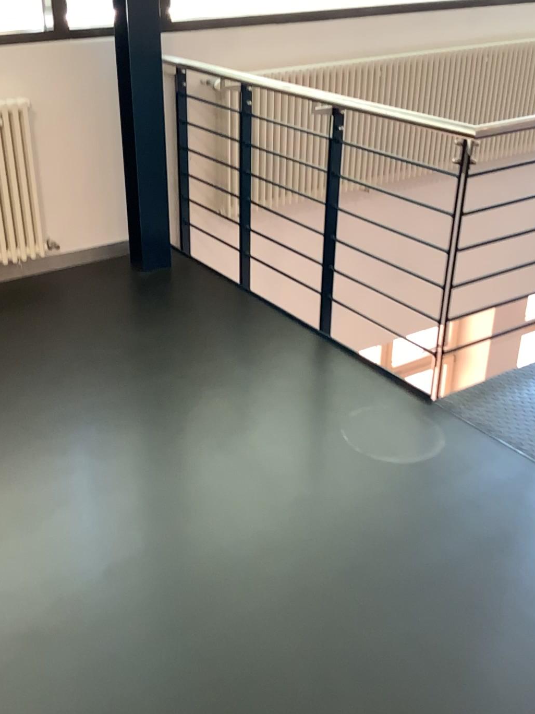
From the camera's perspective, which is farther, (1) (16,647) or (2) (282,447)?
(2) (282,447)

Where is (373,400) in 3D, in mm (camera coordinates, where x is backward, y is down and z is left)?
(-3077, 160, -386)

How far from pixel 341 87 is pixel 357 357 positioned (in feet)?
6.58

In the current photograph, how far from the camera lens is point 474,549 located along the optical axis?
92.6 inches

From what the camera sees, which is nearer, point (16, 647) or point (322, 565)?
point (16, 647)

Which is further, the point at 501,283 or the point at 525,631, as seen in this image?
the point at 501,283

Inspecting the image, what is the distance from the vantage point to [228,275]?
13.5ft

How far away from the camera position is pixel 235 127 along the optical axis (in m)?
3.75

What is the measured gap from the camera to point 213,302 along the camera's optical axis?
380cm

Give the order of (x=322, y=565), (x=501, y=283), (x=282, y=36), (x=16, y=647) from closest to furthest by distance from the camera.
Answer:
(x=16, y=647) < (x=322, y=565) < (x=501, y=283) < (x=282, y=36)

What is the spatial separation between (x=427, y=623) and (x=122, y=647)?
0.75 metres

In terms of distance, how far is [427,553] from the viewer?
2.33 metres

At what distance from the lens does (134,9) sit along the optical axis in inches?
146

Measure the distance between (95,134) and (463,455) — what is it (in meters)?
2.41

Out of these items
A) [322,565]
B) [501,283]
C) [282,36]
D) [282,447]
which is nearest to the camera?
[322,565]

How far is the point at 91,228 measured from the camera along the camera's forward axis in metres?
4.22

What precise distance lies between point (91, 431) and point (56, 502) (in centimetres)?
38

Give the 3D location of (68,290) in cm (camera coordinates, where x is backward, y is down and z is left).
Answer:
(-386, -31, 94)

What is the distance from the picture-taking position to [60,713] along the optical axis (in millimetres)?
1823

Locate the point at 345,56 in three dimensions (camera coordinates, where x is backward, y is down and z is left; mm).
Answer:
(-4679, -1702, -443)

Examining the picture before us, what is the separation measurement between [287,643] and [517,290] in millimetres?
1828

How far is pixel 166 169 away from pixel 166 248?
1.35 ft

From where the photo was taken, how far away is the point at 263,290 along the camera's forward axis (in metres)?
3.98
